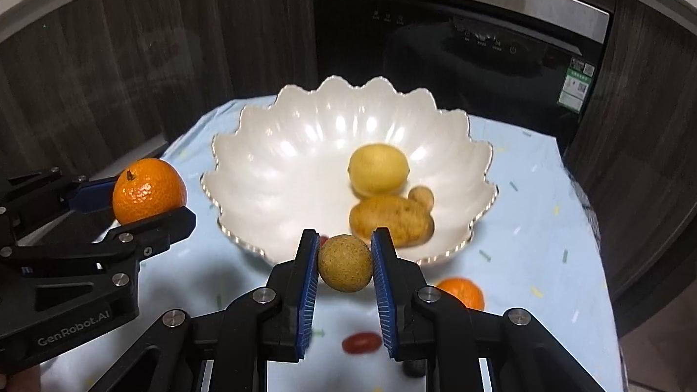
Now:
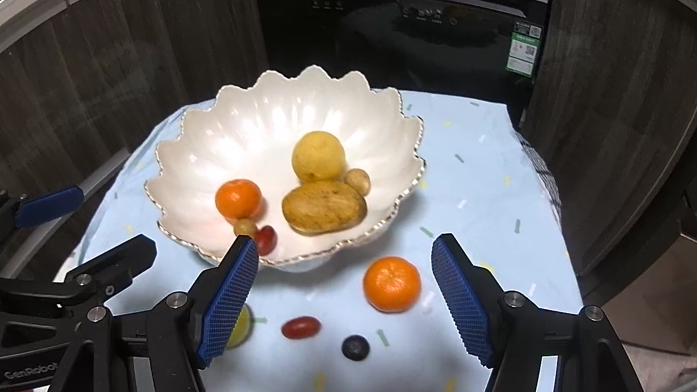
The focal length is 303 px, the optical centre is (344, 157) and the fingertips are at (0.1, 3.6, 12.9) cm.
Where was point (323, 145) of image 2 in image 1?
[387, 159]
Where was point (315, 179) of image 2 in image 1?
[377, 192]
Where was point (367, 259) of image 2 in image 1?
[432, 278]
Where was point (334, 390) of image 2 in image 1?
out of view
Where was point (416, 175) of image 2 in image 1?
[490, 200]
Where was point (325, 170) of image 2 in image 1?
[389, 183]
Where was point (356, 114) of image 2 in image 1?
[420, 131]
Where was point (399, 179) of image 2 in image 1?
[466, 201]
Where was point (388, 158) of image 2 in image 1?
[453, 179]
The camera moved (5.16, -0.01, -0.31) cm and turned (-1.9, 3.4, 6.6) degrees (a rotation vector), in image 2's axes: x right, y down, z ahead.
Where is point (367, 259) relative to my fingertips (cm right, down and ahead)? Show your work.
Same point in image 1: (432, 278)
Lens distortion: too large to triangulate
Estimated depth ≈ 25.7 cm
Right of the camera ≈ 2.0 cm
Down from the camera ≈ 9.0 cm
From the fingertips = (right, down, depth) − fingertips = (2.0, 9.0, 25.7) − (0.1, 3.6, 12.9) = (1.9, 5.4, 12.8) cm
Would the fingertips close on that exact spot? no
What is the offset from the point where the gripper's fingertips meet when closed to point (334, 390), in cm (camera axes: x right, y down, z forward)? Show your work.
Same point in image 1: out of view, so can't triangulate
Estimated depth ≈ 17.1 cm
Right of the camera ≈ -0.7 cm
Down from the camera ≈ 16.9 cm
From the fingertips = (right, down, depth) − fingertips = (-0.7, 16.9, 17.1) − (0.1, 3.6, 12.9) = (-0.8, 13.3, 4.2) cm
Would the fingertips close on that exact spot? no
